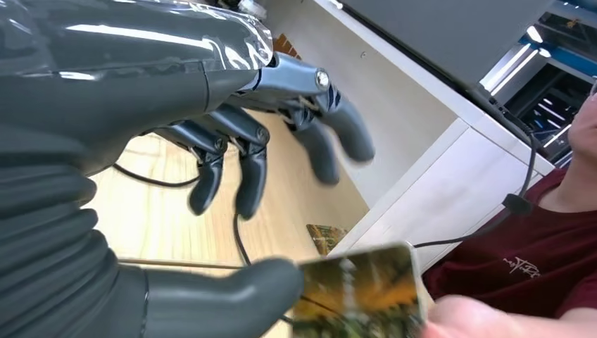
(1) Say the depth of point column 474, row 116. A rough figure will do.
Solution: around 11 inches
